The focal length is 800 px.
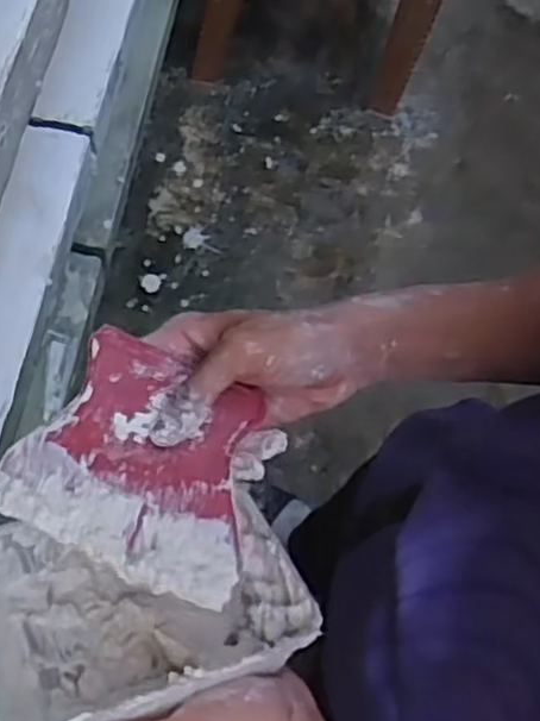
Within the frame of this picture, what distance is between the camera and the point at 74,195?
32.46 inches

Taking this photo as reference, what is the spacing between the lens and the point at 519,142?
6.152ft

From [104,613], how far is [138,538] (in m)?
0.089

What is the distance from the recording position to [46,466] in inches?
15.30

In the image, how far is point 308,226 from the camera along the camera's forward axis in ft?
5.722

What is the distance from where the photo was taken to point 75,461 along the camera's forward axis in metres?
0.392

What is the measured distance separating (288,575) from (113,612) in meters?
0.098

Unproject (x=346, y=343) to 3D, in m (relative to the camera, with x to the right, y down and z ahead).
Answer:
(0.037, -0.011, 0.426)

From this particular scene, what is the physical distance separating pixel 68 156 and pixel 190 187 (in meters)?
0.908

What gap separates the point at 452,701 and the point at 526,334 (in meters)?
0.195

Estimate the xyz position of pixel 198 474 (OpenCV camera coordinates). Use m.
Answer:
(-0.038, 0.055, 0.402)

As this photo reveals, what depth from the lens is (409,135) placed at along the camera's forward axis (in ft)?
6.109

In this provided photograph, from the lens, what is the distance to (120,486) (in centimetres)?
39.2

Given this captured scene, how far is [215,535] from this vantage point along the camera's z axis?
0.390 metres

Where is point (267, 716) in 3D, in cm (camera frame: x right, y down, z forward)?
(-0.5, 17.1, 41.4)

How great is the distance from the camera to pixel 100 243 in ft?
3.612

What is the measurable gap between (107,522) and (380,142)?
5.255 ft

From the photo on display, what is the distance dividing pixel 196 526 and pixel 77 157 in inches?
22.32
